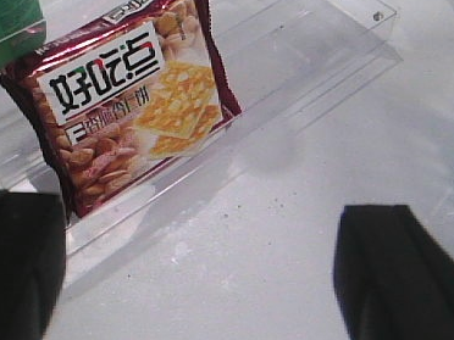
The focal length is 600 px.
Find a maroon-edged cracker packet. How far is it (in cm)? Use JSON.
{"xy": [123, 96], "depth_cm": 38.1}
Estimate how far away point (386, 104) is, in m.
0.490
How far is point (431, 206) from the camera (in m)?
0.427
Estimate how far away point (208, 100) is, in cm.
42.6
